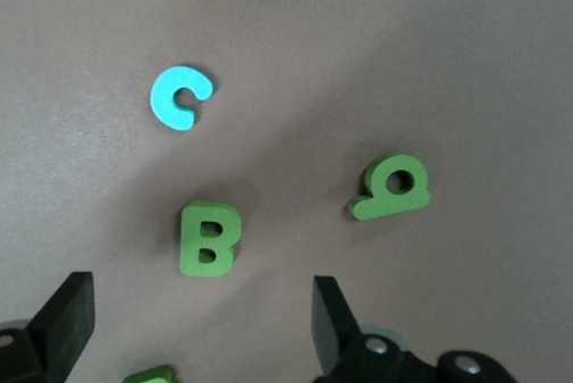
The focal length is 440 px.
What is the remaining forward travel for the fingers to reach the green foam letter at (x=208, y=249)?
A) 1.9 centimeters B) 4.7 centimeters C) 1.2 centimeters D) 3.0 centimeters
D)

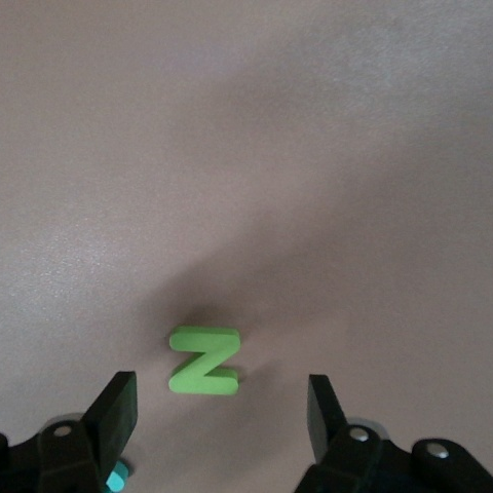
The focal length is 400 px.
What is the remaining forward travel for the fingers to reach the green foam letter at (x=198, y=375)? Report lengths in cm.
2.0 centimeters

